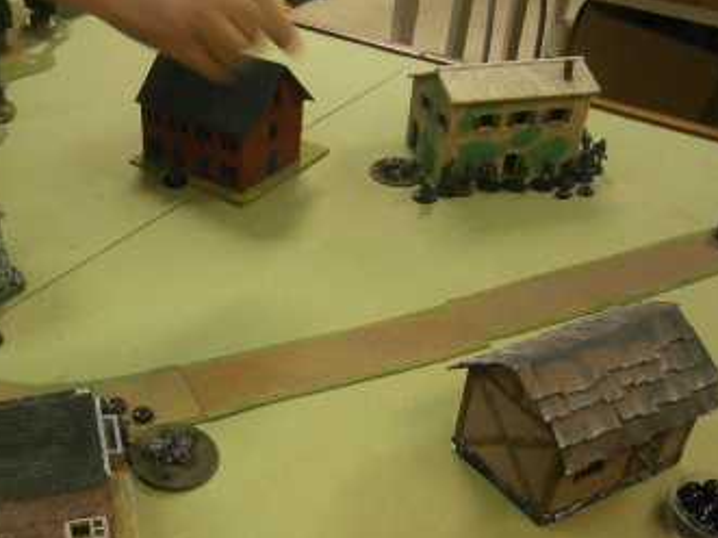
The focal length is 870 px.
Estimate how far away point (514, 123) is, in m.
0.850
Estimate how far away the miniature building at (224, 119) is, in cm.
89.1
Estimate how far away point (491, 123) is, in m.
0.850
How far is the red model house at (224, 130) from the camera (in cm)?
89.1
